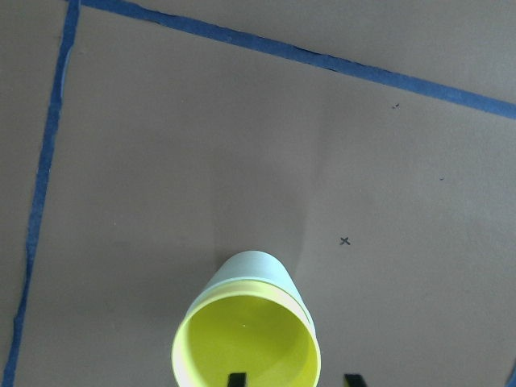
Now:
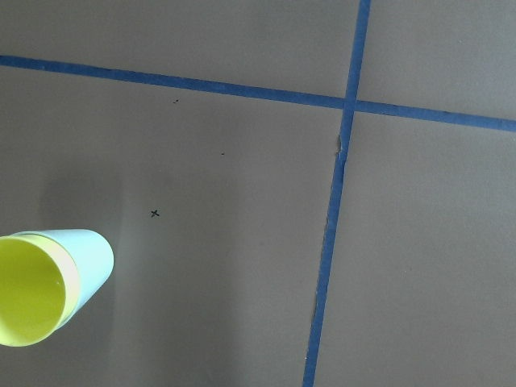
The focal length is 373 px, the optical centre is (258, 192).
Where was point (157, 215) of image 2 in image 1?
[348, 244]
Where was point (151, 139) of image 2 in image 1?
[356, 150]
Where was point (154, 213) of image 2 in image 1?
[344, 240]
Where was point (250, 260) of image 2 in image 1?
[449, 308]
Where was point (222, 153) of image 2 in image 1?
[442, 178]
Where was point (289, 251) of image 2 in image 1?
[498, 302]
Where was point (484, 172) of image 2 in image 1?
out of view
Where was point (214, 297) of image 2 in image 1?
[399, 344]
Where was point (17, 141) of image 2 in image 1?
[185, 131]
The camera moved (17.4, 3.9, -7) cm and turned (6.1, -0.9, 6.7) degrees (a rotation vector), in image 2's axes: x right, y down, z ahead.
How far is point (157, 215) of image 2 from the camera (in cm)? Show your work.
Same point in image 1: (348, 244)
Lens distortion: small
Corrected for the turn = (348, 244) rotated by (-6.1, 0.9, -6.7) degrees = (364, 274)
Shift in x = 364 - 157 = 207 px
Pixels from centre = 364 - 258 = 106 px
Depth = (focal length × move right - pixels from centre × move ahead) / shift = (373 × 17.4 - 106 × (-7)) / 207 = (6490.2 - (-742)) / 207 = 7232.2 / 207 = 34.9 cm
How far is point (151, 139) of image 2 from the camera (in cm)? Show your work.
Same point in image 1: (356, 150)
Lens distortion: small
Corrected for the turn = (356, 150) rotated by (-6.1, 0.9, -6.7) degrees = (358, 178)
Shift in x = 358 - 151 = 207 px
Pixels from centre = 358 - 258 = 100 px
Depth = (focal length × move right - pixels from centre × move ahead) / shift = (373 × 17.4 - 100 × (-7)) / 207 = (6490.2 - (-700)) / 207 = 7190.2 / 207 = 34.7 cm
